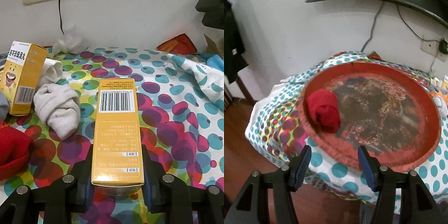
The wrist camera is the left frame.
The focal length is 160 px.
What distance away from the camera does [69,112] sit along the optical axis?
15.5cm

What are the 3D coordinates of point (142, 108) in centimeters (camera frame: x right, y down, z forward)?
(3.8, -0.4, 19.3)

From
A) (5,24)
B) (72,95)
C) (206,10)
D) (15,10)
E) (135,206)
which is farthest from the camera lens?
(5,24)

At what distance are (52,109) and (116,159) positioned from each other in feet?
0.310

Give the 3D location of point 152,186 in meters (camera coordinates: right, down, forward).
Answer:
(0.021, 0.039, 0.074)

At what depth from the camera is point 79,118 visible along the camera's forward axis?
0.161 meters

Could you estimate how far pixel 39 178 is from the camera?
5.02 inches

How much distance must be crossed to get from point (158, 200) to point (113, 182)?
0.027 m

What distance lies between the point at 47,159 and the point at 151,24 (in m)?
0.306

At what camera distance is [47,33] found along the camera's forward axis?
0.985 ft

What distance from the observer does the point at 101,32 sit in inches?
11.77

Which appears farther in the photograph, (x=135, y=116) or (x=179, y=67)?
(x=179, y=67)

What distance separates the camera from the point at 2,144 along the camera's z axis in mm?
102

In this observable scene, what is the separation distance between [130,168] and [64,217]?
46mm

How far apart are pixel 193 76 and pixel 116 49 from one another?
16.3cm

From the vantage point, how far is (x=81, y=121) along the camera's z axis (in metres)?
0.177

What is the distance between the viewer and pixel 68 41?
0.278 m

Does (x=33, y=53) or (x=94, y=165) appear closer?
(x=94, y=165)

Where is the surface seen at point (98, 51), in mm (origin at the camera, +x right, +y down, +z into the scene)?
(-29, -126, 304)

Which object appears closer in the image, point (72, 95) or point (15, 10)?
point (72, 95)

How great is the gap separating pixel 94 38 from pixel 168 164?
0.287m

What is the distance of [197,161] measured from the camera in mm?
140

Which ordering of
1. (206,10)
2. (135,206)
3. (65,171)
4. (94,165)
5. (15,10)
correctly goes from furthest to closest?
(15,10) → (206,10) → (65,171) → (135,206) → (94,165)
